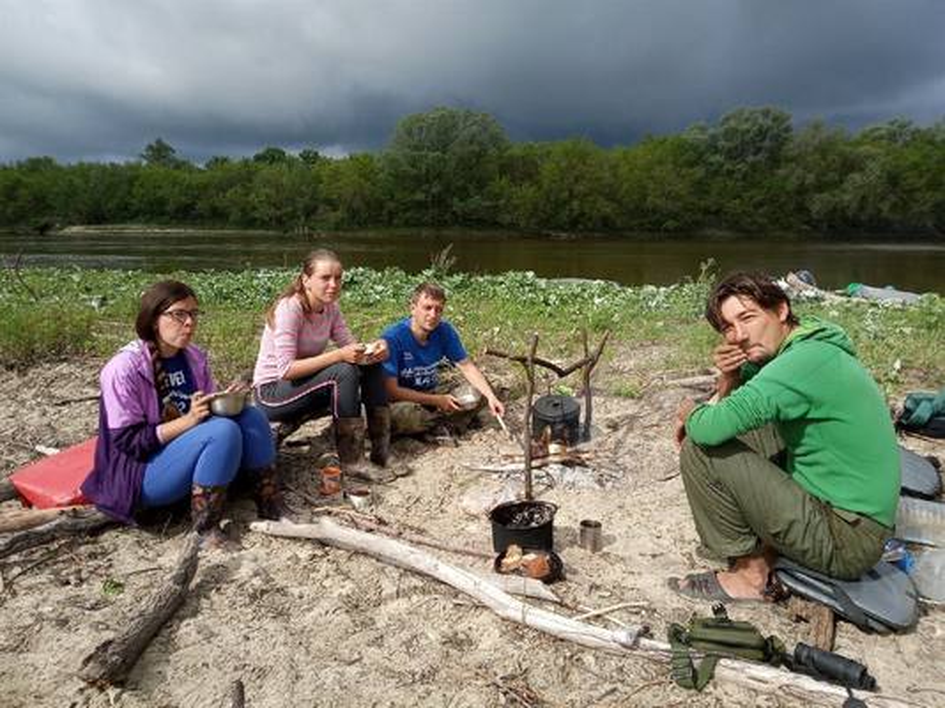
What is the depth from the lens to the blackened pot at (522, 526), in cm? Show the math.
Opposite edges: (488, 519), (554, 519)
Actual size across the line of sight ≈ 29.1 cm
Size in pixels = 554 − 488 = 66 px
Focal length ≈ 660 px
Distance from the camera = focal length × actual size / size in pixels = 660 × 29.1 / 66 = 291.0 cm
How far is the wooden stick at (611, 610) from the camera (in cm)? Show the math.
Opposite edges: (574, 616), (648, 602)
Actual size across the line of sight ≈ 28.5 cm
Size in pixels = √((648 − 574)² + (616 − 602)²) = 75 px
Distance from the camera = focal length × actual size / size in pixels = 660 × 28.5 / 75 = 250.8 cm
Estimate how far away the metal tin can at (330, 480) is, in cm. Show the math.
Opposite edges: (330, 465), (330, 496)
Actual size across the line of sight ≈ 17.6 cm
Size in pixels = 496 − 465 = 31 px
Distance from the camera = focal length × actual size / size in pixels = 660 × 17.6 / 31 = 374.7 cm
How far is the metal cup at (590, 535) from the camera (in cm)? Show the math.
Opposite edges: (591, 519), (591, 552)
Actual size across the line of sight ≈ 15.3 cm
Size in pixels = 552 − 519 = 33 px
Distance from the camera = focal length × actual size / size in pixels = 660 × 15.3 / 33 = 306.0 cm
